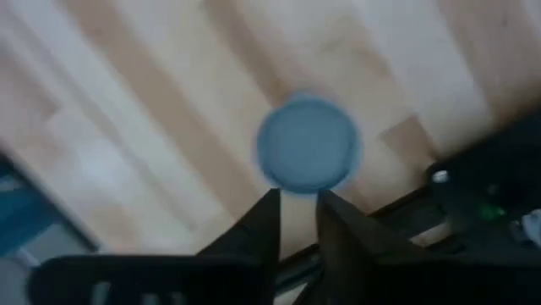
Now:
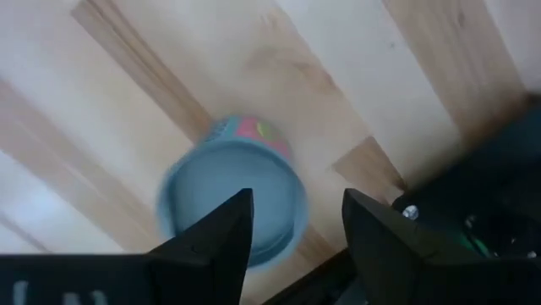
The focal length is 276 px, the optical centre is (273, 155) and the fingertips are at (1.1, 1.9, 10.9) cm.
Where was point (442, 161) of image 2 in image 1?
[474, 138]
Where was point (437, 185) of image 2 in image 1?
[466, 156]
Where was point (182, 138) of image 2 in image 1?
[265, 105]
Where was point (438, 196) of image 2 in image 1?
[466, 165]
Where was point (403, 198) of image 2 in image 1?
[436, 165]
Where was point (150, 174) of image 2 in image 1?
[242, 132]
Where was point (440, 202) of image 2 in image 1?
[467, 171]
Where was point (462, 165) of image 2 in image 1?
[490, 140]
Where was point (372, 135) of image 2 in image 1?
[415, 112]
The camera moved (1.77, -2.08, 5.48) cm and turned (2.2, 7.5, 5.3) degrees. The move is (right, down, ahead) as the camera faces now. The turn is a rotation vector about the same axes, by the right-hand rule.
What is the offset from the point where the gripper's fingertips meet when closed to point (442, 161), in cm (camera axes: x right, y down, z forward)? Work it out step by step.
Same point in image 1: (474, 138)
Lens distortion: small
Corrected for the turn = (474, 138) rotated by (-2.2, -7.5, -5.3) degrees = (421, 134)
Disparity in y = 134 - 161 = -27 px
Pixels from centre = 134 - 155 = -21 px
Depth = (focal length * move down - pixels from centre * move ahead) / disparity = (276 * (-2.08) - (-21) * 5.48) / (-27) = (-574.08 - (-115.08)) / (-27) = -459 / (-27) = 17.0 cm
Right of the camera = (x - centre x) * depth / focal length = (442 - 273) * 17.0 / 276 = 10.4 cm
Down from the camera = (y - centre y) * depth / focal length = (161 - 155) * 17.0 / 276 = 0.4 cm
From the fingertips = (right, down, depth) - fingertips = (10.4, 0.4, 17.0) - (1.1, 1.9, 10.9) = (9.3, -1.5, 6.1) cm
Would closing now pinch that exact spot? no
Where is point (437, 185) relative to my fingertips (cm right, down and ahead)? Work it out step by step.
Same point in image 1: (466, 156)
Lens distortion: small
Corrected for the turn = (466, 156) rotated by (-2.2, -7.5, -5.3) degrees = (416, 151)
Disparity in y = 151 - 185 = -34 px
Pixels from centre = 151 - 155 = -4 px
Depth = (focal length * move down - pixels from centre * move ahead) / disparity = (276 * (-2.08) - (-4) * 5.48) / (-34) = (-574.08 - (-21.92)) / (-34) = -552.16 / (-34) = 16.2 cm
Right of the camera = (x - centre x) * depth / focal length = (437 - 273) * 16.2 / 276 = 9.6 cm
Down from the camera = (y - centre y) * depth / focal length = (185 - 155) * 16.2 / 276 = 1.8 cm
From the fingertips = (right, down, depth) - fingertips = (9.6, 1.8, 16.2) - (1.1, 1.9, 10.9) = (8.5, -0.1, 5.3) cm
Would closing now pinch that exact spot? no
